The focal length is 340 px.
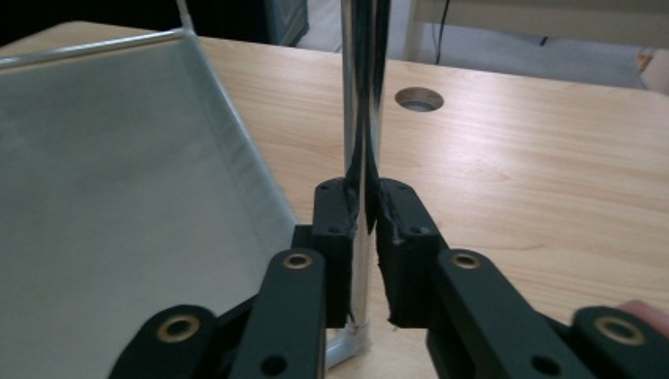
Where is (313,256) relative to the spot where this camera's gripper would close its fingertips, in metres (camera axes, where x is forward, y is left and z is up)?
(-0.040, 0.013, -0.008)

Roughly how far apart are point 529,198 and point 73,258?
1.031 ft

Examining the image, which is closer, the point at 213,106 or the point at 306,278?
the point at 306,278

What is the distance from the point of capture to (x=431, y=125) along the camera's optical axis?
318 mm

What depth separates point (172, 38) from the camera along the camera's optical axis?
0.465 meters

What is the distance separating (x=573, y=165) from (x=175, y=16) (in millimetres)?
1415

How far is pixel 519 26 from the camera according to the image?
1.270 meters

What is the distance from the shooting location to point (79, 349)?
0.582 ft

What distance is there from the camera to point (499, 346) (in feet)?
0.162

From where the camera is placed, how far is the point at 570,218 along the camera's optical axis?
23.7cm

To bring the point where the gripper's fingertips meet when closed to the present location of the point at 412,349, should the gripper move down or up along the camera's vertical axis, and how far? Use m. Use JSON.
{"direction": "down", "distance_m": 0.076}

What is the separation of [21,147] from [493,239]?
39.4 centimetres

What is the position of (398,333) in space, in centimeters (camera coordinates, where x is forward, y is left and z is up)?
(18.1, -3.4, -7.7)

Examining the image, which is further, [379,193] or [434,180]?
[434,180]

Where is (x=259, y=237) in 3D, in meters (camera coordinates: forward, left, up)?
(0.228, 0.049, -0.032)

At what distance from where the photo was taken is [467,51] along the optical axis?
1.936 meters

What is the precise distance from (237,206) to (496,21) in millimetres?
1397

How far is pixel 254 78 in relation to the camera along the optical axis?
15.30 inches

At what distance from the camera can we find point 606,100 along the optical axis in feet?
1.151

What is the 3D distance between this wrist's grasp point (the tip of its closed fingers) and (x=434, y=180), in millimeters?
168

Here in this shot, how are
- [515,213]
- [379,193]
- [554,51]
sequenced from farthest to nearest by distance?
[554,51], [515,213], [379,193]

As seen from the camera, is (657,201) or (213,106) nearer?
(657,201)

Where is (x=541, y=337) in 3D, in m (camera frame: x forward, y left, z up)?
(0.051, -0.031, -0.022)

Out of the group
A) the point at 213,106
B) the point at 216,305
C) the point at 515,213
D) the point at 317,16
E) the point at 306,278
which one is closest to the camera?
the point at 306,278

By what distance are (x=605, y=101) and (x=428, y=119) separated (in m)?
0.191

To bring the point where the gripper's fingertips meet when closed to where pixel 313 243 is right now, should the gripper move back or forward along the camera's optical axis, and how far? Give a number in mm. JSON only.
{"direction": "back", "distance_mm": 36}

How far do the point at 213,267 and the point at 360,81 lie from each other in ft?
0.567
